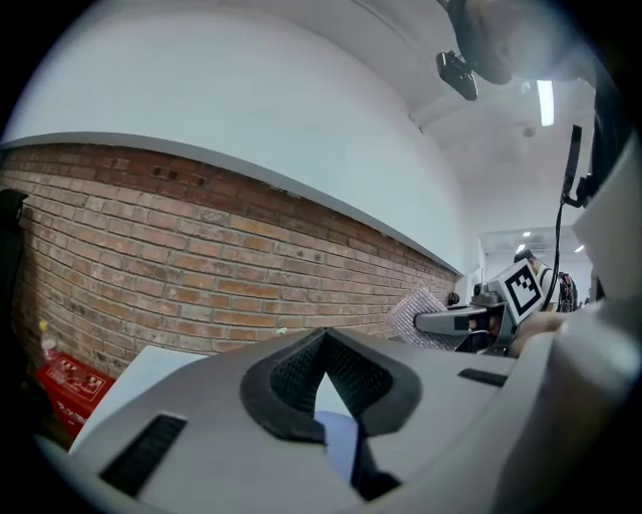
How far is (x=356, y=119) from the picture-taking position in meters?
0.64

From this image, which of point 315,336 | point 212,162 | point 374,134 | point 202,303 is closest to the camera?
point 315,336

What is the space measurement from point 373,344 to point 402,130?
58.86 inches

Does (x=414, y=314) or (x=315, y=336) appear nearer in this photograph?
(x=315, y=336)

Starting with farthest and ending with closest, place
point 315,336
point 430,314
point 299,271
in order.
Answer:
point 299,271 > point 430,314 > point 315,336

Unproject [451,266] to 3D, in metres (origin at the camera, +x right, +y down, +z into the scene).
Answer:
(1.448, 0.113, 1.376)

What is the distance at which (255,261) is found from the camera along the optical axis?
53.2 centimetres

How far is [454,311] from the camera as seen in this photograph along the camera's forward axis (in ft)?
0.54

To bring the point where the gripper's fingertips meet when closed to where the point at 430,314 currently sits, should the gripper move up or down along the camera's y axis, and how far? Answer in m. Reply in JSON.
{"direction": "down", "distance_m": 0.030}

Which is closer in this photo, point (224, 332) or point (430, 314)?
point (430, 314)

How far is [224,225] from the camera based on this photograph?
47.6cm

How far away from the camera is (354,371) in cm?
7.4

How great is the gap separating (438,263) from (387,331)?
3.119 ft

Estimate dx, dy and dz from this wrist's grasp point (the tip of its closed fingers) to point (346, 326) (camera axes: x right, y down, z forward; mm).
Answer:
(123, 315, 634)

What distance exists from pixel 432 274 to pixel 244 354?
1.75 m

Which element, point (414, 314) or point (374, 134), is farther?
point (374, 134)

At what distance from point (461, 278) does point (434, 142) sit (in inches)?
81.59

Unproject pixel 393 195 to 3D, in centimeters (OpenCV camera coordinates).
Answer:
(39.8, -33.8, 75.6)

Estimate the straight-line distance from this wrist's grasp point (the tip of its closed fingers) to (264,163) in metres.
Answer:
0.49

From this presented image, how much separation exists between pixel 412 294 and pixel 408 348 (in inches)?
6.63

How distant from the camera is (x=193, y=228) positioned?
0.42m

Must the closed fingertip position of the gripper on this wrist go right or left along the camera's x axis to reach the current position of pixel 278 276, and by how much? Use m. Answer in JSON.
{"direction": "left", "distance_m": 0.176}

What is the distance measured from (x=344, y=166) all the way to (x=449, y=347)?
2.190 feet

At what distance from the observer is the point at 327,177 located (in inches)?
20.93

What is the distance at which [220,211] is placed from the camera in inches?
18.42

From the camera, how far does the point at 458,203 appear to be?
174.6 cm

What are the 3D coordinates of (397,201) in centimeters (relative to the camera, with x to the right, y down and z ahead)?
(43.0, -31.2, 77.6)
